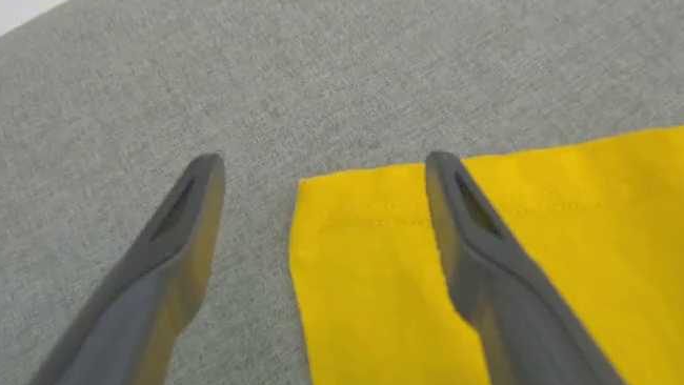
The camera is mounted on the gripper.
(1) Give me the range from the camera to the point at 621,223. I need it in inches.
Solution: 6.1 in
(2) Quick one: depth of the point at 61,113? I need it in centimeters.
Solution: 17.3 cm
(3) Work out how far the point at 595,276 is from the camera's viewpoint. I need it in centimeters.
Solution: 15.2 cm
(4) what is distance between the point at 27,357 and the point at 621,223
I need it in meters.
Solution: 0.178 m
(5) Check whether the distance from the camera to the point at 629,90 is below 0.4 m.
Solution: yes
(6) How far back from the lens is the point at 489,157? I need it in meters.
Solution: 0.162 m
